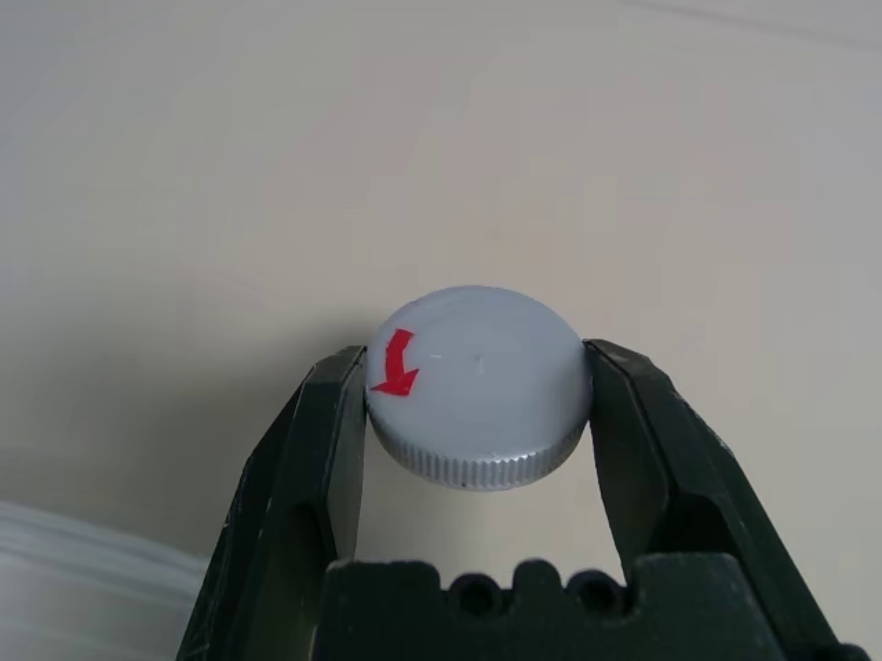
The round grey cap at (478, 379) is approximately 47 millimetres in width.
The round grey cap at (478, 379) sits 113 millimetres from the camera.
